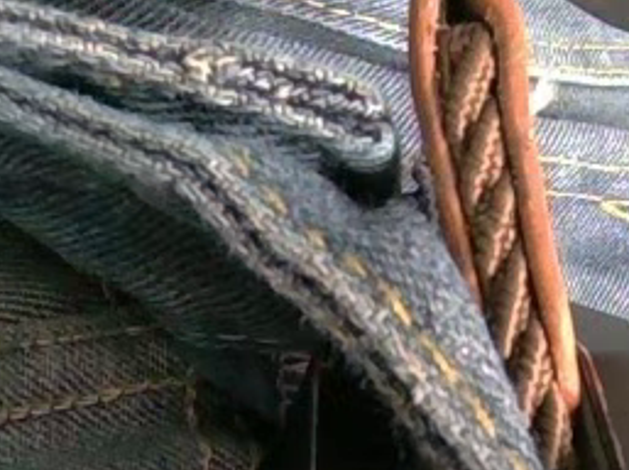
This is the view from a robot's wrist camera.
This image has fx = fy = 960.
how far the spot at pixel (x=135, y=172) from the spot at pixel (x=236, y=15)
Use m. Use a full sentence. From the spot at pixel (x=135, y=172) to the spot at pixel (x=236, y=15) it is 0.064 m.
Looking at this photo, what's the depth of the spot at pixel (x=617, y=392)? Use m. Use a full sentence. Measured from the camera, the spot at pixel (x=617, y=392) is 0.069 m away.
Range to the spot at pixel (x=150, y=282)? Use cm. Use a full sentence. The z-distance from the camera to the spot at pixel (x=150, y=282) is 9.5 cm.
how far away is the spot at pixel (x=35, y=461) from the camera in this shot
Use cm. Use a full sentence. The distance between the lens and the spot at pixel (x=35, y=461) is 9.4 cm.
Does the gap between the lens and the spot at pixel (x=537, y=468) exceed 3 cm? Yes
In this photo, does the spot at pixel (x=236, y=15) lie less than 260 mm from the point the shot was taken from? Yes
